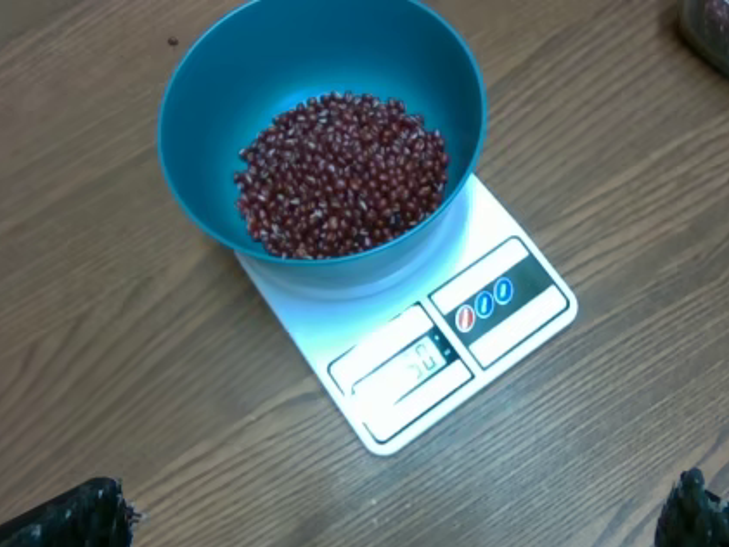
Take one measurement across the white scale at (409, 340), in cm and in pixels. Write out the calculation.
Real size ≈ 15.3 cm
Edges: (306, 361), (514, 219)
Size in pixels = √((514 − 306)² + (361 − 219)²) = 252 px
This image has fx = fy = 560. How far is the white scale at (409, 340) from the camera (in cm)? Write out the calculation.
Distance from the camera = focal length × real size / size in pixels = 560 × 15.3 / 252 = 34.0 cm
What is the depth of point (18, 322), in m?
0.37
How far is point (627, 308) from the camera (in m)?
0.35
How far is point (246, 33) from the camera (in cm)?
31.4
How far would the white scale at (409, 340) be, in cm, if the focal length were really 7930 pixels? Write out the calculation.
Distance from the camera = focal length × real size / size in pixels = 7930 × 15.3 / 252 = 481.5 cm
